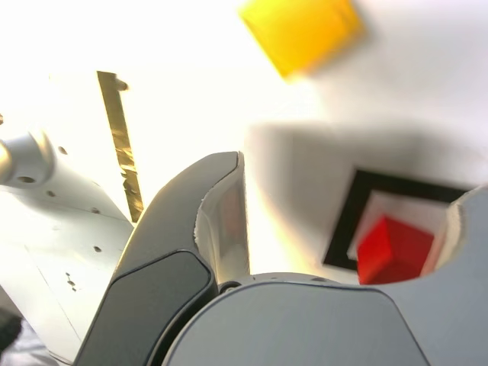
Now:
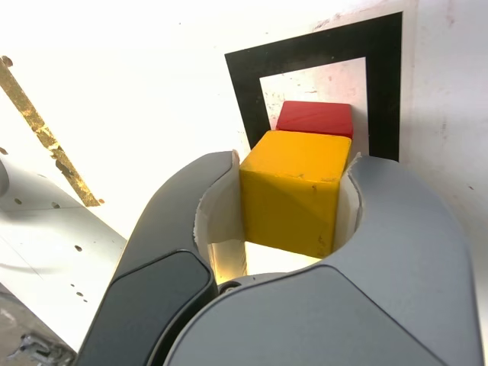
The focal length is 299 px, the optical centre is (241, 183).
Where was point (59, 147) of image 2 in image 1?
[134, 170]
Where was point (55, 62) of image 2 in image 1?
[180, 108]
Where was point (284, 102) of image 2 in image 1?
[384, 218]
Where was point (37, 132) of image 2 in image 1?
[118, 150]
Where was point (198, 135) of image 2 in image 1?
[290, 210]
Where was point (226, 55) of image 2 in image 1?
[355, 168]
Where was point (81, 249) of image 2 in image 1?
[100, 251]
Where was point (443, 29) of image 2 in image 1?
out of view
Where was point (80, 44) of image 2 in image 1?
[218, 106]
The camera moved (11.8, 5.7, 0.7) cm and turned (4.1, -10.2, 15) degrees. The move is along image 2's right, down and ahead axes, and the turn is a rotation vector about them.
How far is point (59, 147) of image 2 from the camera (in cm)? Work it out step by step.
In image 1: (134, 170)
Lens distortion: small
Corrected for the turn = (134, 170) rotated by (-4.1, 10.2, -15) degrees = (193, 212)
Parallax in x = 193 - 59 = 134 px
Pixels from centre = 193 - 241 = -48 px
Depth = (focal length * move right - pixels from centre * move ahead) / parallax = (299 * 11.8 - (-48) * 0.7) / 134 = (3528.2 - (-33.6)) / 134 = 3561.8 / 134 = 26.6 cm
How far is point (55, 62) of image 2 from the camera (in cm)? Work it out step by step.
In image 1: (180, 108)
Lens distortion: small
Corrected for the turn = (180, 108) rotated by (-4.1, 10.2, -15) degrees = (220, 143)
Parallax in x = 220 - 55 = 165 px
Pixels from centre = 220 - 241 = -21 px
Depth = (focal length * move right - pixels from centre * move ahead) / parallax = (299 * 11.8 - (-21) * 0.7) / 165 = (3528.2 - (-14.7)) / 165 = 3542.9 / 165 = 21.5 cm
